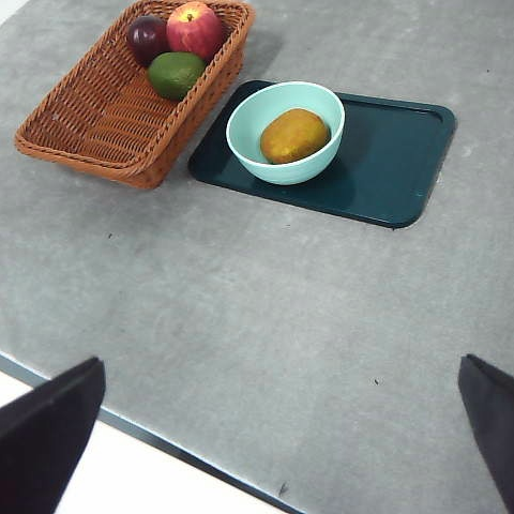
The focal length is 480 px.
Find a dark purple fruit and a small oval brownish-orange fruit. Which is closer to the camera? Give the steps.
Dark purple fruit: at (147, 39), depth ≈ 60.3 cm
Small oval brownish-orange fruit: at (295, 135), depth ≈ 48.7 cm
Compare the depths: 48.7 < 60.3
Closer: small oval brownish-orange fruit
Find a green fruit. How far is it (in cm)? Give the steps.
Pixel: (178, 74)
Edge pixels: (157, 93), (189, 53)
Apparent span = √((189 - 157)² + (93 - 53)²) = 51 px
Actual span ≈ 6.1 cm
Distance = focal length · actual span / apparent span = 480 · 6.1 / 51 = 57.4 cm
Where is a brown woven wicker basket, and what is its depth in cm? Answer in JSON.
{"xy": [107, 118], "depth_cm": 62.1}
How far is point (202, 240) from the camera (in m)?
0.499
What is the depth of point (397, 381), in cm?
38.4
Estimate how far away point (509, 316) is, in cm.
39.5
